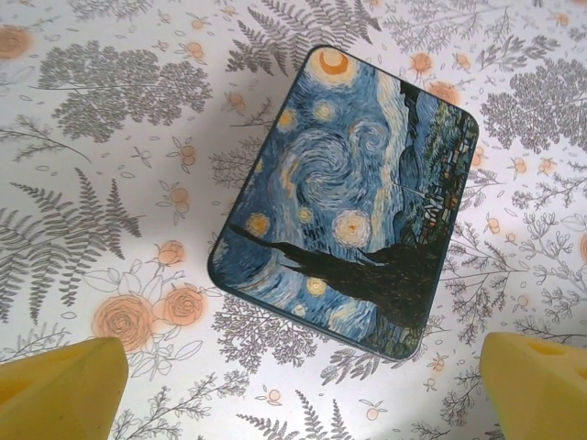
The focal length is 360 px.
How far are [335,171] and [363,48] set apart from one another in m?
0.183

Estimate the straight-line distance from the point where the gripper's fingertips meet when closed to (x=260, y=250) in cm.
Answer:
10.8

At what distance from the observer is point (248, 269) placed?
0.195 metres

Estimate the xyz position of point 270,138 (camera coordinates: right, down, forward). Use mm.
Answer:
(-16, -49, 215)

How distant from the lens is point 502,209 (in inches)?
12.52

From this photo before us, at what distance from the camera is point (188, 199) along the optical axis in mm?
274

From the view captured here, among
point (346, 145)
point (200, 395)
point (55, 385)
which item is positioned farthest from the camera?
point (200, 395)

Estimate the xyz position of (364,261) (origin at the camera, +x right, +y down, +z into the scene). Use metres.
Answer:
(0.039, 0.024, 0.207)

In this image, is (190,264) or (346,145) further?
(190,264)

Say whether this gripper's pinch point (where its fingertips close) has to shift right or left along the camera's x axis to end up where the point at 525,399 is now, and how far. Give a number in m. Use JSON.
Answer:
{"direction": "right", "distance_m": 0.048}

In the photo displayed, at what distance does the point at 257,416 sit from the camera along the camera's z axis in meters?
0.246

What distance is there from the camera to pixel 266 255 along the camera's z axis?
0.650 ft

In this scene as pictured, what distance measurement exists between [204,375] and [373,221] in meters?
0.157

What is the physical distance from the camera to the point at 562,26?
1.266 ft

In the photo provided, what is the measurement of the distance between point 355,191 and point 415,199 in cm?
3.9

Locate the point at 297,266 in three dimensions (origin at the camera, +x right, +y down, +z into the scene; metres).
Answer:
(0.001, 0.026, 0.200)

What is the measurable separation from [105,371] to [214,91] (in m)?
0.260

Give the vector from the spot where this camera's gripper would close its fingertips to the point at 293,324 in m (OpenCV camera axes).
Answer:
(-0.004, 0.043, 0.171)

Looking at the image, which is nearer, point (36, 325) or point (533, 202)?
point (36, 325)

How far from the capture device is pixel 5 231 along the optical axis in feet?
0.812

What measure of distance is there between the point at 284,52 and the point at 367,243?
204mm

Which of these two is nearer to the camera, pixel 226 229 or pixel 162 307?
pixel 226 229

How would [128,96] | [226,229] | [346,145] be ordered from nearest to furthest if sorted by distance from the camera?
[226,229] → [346,145] → [128,96]

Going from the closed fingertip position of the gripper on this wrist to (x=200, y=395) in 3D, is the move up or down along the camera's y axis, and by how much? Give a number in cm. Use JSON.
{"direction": "down", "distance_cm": 8.6}

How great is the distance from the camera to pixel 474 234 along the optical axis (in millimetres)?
308

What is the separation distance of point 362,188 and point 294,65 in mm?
162

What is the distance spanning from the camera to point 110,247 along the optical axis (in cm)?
25.6
